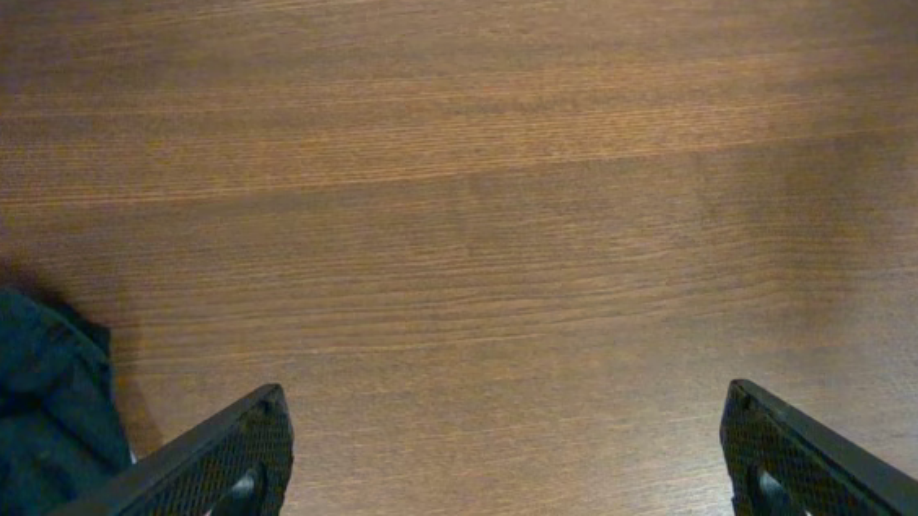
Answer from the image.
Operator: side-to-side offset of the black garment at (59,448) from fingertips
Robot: 0.244 m left
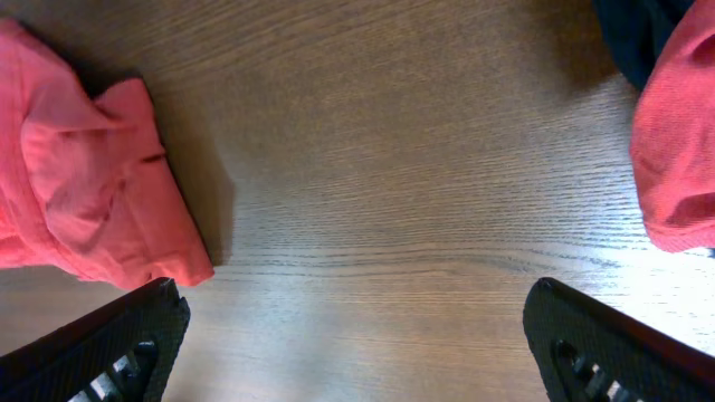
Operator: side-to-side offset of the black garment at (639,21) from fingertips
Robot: 0.107 m right
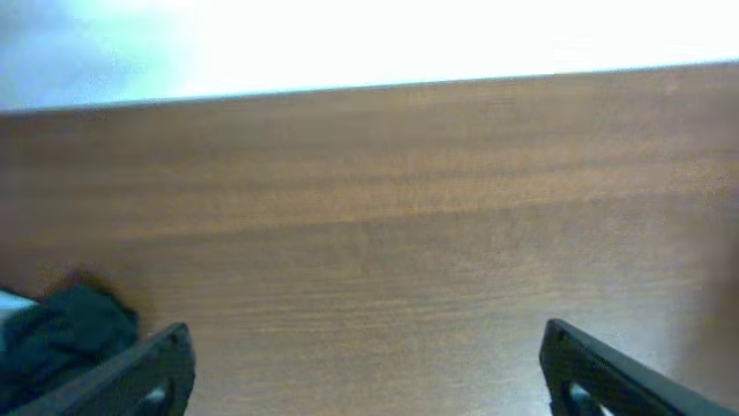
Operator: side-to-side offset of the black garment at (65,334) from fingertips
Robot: 0.277 m left
